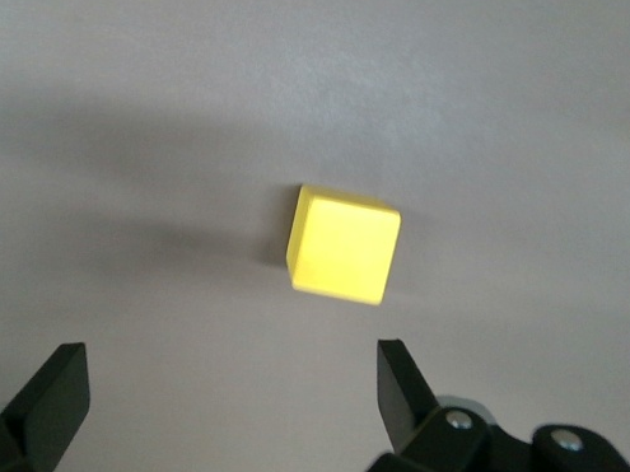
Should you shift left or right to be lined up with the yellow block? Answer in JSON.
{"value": "right"}
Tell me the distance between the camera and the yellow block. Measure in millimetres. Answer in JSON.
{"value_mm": 254}
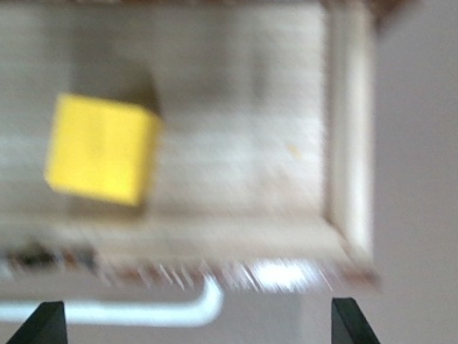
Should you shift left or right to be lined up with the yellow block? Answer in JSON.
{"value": "left"}
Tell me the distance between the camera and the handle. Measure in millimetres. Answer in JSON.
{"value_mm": 263}
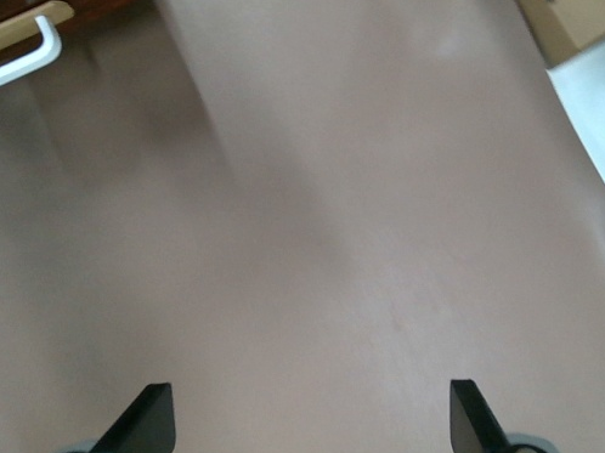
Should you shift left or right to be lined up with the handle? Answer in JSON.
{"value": "left"}
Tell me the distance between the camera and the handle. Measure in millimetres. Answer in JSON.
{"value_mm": 382}
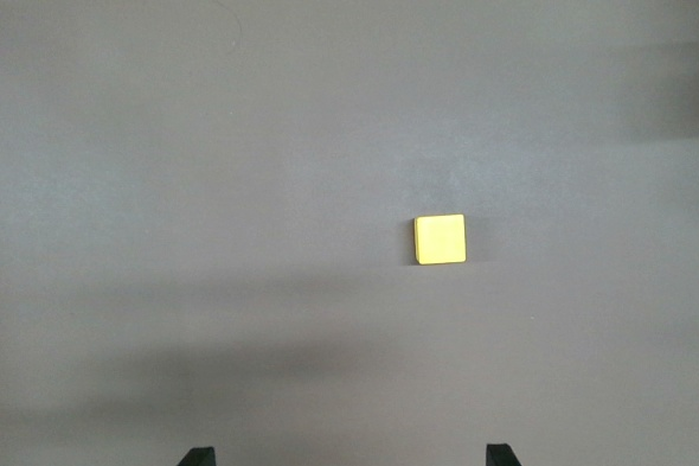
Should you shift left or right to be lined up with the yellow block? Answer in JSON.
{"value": "right"}
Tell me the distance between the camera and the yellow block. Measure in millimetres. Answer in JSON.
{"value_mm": 481}
